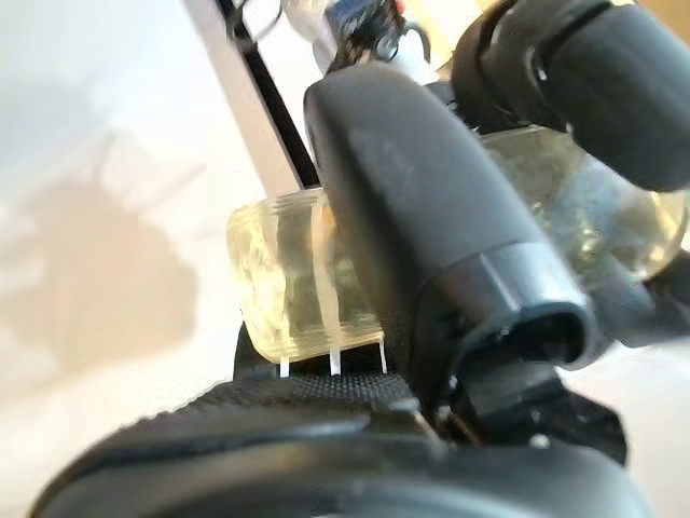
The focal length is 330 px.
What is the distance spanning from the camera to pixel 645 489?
0.257 metres

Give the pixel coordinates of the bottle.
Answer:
[297, 274]
